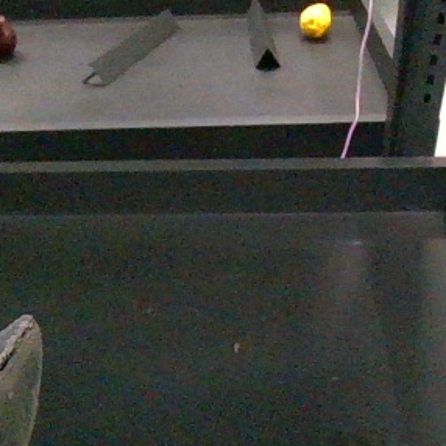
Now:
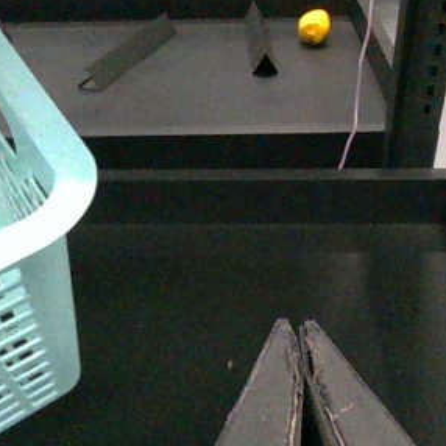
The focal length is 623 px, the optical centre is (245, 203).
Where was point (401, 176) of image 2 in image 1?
[402, 165]
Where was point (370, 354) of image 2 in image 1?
[373, 336]
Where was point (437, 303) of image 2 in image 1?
[438, 286]
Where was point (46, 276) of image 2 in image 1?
moved
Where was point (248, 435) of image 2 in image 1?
on the gripper
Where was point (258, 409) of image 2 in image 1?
on the gripper
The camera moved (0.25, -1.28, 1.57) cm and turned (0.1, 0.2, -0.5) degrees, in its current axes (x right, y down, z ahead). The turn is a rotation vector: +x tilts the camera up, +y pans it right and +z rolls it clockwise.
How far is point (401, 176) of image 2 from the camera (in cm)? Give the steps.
Match in image 1: (402, 165)
Lens distortion: small
Corrected for the turn = (402, 165) rotated by (-0.1, -0.2, 0.5) degrees = (400, 167)
Parallax in y = 167 - 176 = -9 px, too small to triangulate
Depth ~ 77.9 cm
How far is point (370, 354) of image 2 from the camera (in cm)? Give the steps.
Match in image 1: (373, 336)
Lens distortion: small
Corrected for the turn = (373, 336) rotated by (-0.1, -0.2, 0.5) degrees = (370, 338)
Parallax in y = 338 - 354 = -16 px
Pixels from centre = 338 - 203 = 135 px
Depth = (focal length * move down - pixels from centre * move ahead) / parallax = (623 * (-1.28) - 135 * 1.57) / (-16) = (-797.44 - 211.95) / (-16) = -1009.39 / (-16) = 63.1 cm
